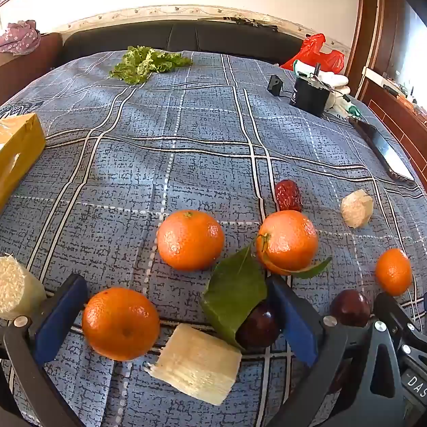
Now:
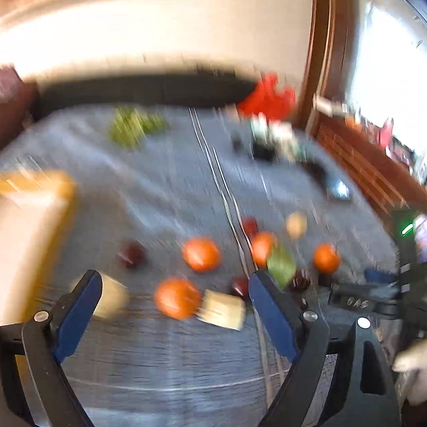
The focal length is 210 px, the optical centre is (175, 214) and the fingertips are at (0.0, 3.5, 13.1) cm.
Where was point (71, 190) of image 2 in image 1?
[29, 136]
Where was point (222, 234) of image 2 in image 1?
[239, 206]
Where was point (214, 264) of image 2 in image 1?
[203, 260]
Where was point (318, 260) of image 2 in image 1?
[385, 275]
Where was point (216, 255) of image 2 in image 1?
[211, 244]
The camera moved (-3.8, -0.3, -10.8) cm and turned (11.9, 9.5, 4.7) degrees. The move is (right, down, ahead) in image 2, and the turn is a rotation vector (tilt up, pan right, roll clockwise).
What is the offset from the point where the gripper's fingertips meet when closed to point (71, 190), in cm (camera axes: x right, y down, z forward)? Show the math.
In image 1: (29, 136)
Lens distortion: too large to triangulate
Estimated depth ≈ 24.8 cm
Right of the camera ≈ -13.6 cm
Down from the camera ≈ -3.2 cm
Offset = (right, down, depth) − fingertips = (-13.6, -3.2, 24.8) − (0.0, 3.5, 13.1) = (-13.6, -6.7, 11.7) cm
Would closing now pinch that exact spot? no
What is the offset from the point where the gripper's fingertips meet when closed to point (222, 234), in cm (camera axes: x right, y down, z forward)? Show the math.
In image 1: (239, 206)
Lens distortion: small
Without the rotation = (239, 206) rotated by (-11.9, -9.5, -4.7) degrees = (204, 246)
Shift in x = 204 − 222 = -18 px
Pixels from centre = 204 − 175 = 29 px
Depth = (focal length × move right − pixels from centre × move ahead) ÷ shift = (210 × (-3.8) − 29 × (-10.8)) ÷ (-18) = (-798 − (-313.2)) ÷ (-18) = -484.8 ÷ (-18) = 26.9 cm
Right of the camera ≈ 6.2 cm
Down from the camera ≈ 2.6 cm
Offset = (right, down, depth) − fingertips = (6.2, 2.6, 26.9) − (0.0, 3.5, 13.1) = (6.2, -0.9, 13.8) cm
Would closing now pinch that exact spot? no
